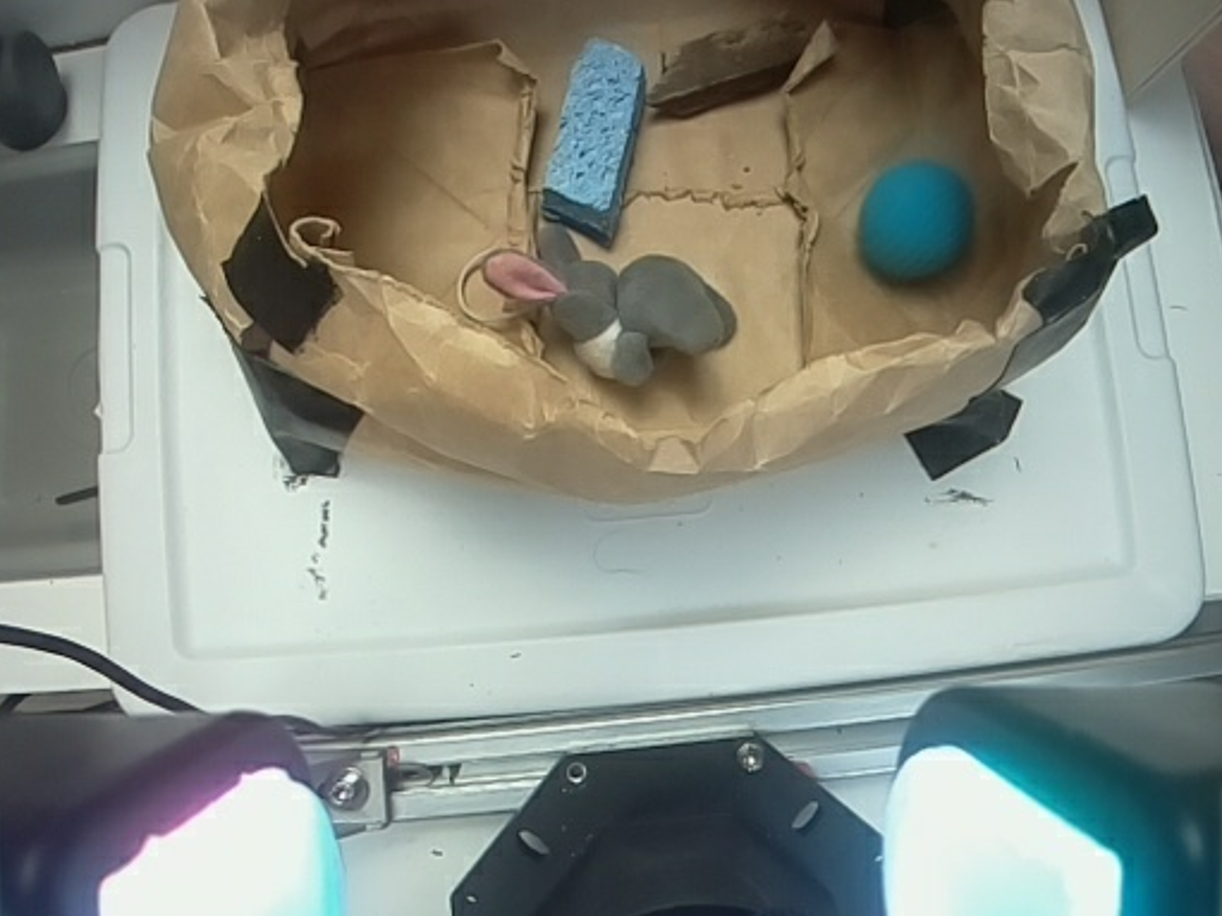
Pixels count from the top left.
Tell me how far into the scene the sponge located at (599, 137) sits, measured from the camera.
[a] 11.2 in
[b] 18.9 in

a

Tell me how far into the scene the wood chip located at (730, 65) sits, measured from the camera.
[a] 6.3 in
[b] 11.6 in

b

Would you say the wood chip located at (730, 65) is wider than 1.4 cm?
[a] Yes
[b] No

a

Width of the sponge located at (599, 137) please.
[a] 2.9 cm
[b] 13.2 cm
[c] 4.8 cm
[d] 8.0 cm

a

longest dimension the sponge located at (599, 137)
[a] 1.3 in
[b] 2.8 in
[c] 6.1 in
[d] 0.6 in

b

